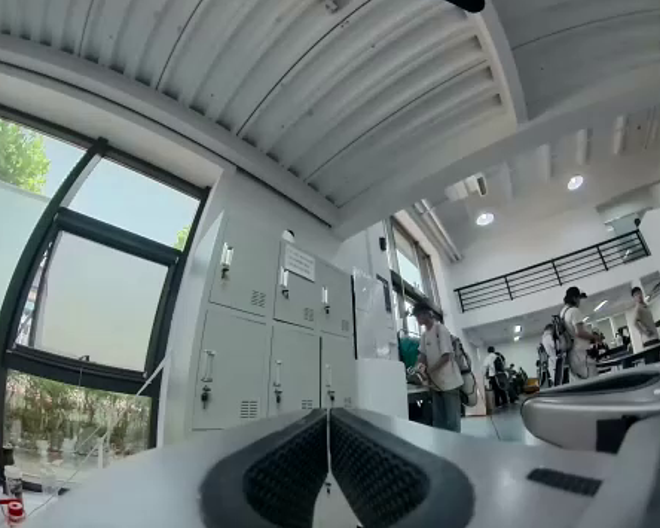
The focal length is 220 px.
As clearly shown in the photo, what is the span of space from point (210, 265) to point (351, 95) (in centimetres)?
148.8

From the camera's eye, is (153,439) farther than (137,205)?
No

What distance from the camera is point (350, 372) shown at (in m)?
1.15

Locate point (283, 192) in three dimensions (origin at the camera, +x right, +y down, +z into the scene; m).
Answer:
(-0.406, -0.634, 1.950)

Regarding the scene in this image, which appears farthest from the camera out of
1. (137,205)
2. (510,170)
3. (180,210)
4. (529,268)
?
(529,268)

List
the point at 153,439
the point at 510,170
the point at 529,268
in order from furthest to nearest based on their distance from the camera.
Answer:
the point at 529,268 → the point at 510,170 → the point at 153,439

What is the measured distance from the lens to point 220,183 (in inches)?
59.91

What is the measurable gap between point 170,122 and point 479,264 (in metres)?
7.14

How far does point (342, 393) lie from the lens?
1.05 meters

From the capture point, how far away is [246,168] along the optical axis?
1.72m

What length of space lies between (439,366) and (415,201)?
1571 mm

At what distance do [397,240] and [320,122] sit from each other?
144.22 inches

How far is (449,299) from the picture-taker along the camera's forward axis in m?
5.81

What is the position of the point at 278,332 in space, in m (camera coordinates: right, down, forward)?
(-0.222, 0.292, 0.919)

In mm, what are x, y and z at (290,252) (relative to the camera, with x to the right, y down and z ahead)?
(-204, -64, 1163)

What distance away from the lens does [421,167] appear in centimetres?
180.1

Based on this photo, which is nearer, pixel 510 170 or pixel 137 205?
pixel 137 205

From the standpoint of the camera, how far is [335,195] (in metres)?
2.27

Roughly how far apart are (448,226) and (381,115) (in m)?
5.29

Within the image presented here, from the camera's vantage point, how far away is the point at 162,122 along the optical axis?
125.9cm

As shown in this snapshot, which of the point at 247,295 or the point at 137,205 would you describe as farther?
the point at 137,205

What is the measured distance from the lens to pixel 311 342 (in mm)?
1031

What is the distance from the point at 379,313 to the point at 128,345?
1.74 metres
